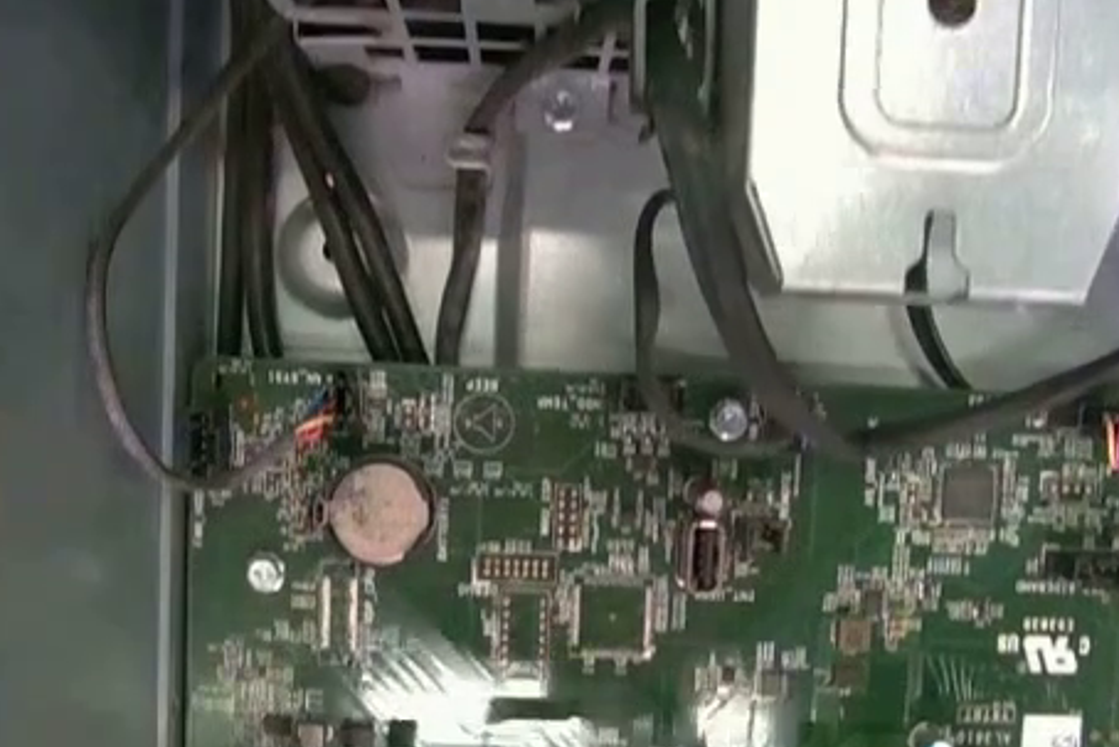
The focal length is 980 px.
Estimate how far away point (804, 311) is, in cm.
21.7
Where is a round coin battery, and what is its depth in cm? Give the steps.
Location: (383, 511)
Opposite edges: (343, 548), (418, 473)
Size in the image = √((418 − 343)² + (548 − 473)²) = 106 px
Actual size ≈ 2.2 cm
Depth = focal length × actual size ÷ size in the image = 980 × 2.2 ÷ 106 = 20.3 cm
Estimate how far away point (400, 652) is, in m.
0.21
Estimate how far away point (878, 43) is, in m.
0.12
